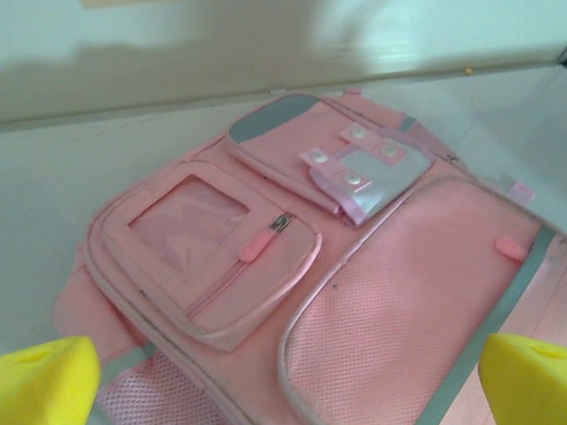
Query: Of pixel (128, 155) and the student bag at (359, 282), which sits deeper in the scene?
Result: Pixel (128, 155)
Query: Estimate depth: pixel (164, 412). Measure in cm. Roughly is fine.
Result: ~24 centimeters
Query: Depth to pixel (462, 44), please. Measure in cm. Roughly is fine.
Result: ~61 centimeters
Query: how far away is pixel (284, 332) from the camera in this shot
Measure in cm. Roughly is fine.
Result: ~22 centimeters
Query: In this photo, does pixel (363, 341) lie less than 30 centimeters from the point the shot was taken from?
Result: Yes
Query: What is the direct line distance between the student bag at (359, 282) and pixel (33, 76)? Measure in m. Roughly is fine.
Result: ~0.44 meters
